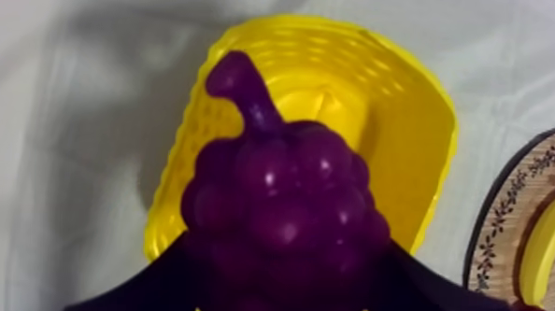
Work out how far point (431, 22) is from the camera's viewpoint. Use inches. It's about 13.4 in away.
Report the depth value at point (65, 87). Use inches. Its depth is about 13.4 in.
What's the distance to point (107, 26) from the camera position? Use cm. Its depth is about 33.7 cm.
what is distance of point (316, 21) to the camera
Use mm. Depth: 239 mm.
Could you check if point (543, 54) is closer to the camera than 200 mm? no
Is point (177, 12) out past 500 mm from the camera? no
